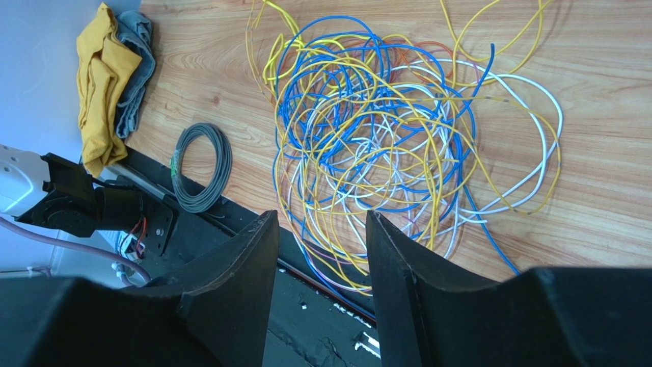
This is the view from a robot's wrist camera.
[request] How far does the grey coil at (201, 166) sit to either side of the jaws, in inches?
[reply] Around 6.5 inches left.
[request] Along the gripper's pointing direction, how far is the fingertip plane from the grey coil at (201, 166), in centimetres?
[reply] Roughly 22.1 centimetres.
